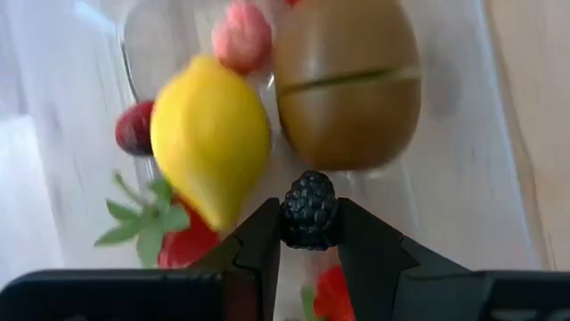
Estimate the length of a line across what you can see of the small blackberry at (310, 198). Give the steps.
True size ≈ 2.7 cm
Edges: (310, 170), (310, 250)
Size in pixels = 250 - 170 = 80 px
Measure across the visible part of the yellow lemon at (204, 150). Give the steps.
True size ≈ 4.5 cm
Edges: (171, 184), (258, 96)
Size in pixels = √((258 - 171)² + (184 - 96)²) = 124 px
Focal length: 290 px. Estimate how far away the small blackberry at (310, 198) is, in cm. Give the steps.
Depth = focal length · true size / size in pixels = 290 · 2.7 / 80 = 9.8 cm
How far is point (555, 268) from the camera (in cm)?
13.4
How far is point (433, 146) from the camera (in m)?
0.133
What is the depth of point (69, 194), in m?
0.135
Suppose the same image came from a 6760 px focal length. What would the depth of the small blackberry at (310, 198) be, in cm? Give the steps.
Depth = focal length · true size / size in pixels = 6760 · 2.7 / 80 = 228.2 cm
